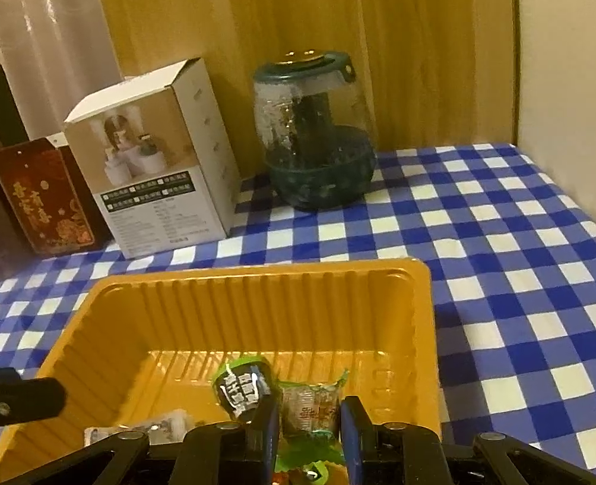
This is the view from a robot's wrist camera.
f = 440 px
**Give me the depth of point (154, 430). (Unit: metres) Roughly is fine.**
0.26 metres

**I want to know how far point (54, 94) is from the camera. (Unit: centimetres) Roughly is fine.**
132 centimetres

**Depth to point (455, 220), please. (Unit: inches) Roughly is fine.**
17 inches

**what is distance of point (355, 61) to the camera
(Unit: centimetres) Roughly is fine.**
52 centimetres

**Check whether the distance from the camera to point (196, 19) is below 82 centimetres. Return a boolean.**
true

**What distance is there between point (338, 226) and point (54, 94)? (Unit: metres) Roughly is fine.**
1.33 metres

